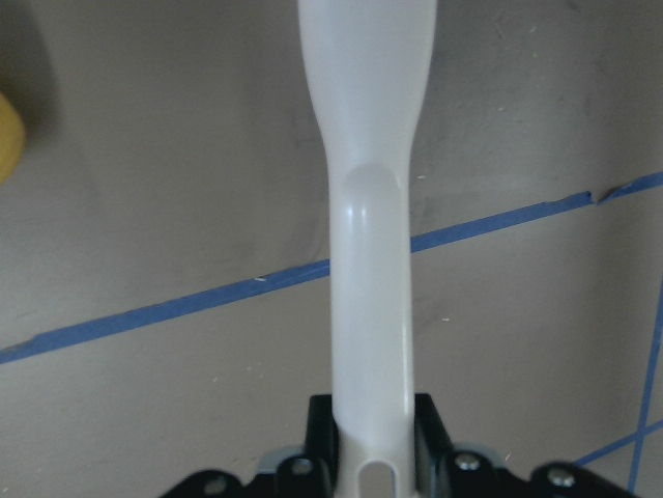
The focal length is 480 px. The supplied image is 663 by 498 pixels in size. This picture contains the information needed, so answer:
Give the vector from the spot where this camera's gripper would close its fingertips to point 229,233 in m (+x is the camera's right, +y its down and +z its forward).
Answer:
(-0.062, -0.066, 0.073)

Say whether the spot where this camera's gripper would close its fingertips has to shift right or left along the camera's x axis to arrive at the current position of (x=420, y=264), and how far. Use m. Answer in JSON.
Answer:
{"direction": "right", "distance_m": 0.038}

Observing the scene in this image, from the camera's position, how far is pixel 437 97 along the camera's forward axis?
248mm

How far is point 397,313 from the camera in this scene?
138 millimetres

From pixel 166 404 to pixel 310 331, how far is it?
0.277ft

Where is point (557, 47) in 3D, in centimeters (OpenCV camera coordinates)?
(12.3, -11.1, 26.2)

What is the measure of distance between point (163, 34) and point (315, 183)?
0.304 feet

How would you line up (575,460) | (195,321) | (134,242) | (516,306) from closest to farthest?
1. (134,242)
2. (195,321)
3. (516,306)
4. (575,460)

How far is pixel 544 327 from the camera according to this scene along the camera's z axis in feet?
1.096

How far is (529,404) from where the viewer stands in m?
0.356

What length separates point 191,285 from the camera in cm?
23.5

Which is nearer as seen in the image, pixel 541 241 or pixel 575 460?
pixel 541 241

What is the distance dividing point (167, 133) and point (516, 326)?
24.9cm

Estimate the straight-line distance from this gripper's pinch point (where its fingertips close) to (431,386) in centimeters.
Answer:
16.6

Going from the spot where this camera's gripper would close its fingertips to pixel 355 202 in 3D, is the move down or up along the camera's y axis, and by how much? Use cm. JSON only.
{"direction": "up", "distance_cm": 7.1}

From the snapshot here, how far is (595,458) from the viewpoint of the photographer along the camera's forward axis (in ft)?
1.352

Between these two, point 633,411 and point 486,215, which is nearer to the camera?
point 486,215

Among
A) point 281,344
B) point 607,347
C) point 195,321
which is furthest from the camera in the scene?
point 607,347

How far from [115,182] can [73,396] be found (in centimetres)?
10.9

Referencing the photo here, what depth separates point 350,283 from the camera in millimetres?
138

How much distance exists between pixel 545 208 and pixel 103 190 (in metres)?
0.248

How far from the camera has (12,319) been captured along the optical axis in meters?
0.212

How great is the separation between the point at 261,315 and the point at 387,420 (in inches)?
5.10

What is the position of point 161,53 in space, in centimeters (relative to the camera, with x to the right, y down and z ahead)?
(-7.1, -8.1, 19.7)

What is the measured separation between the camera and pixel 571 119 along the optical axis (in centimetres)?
28.3

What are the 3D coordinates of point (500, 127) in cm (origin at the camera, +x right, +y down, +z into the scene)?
(9.3, -6.9, 26.7)

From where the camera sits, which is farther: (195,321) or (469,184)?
(469,184)
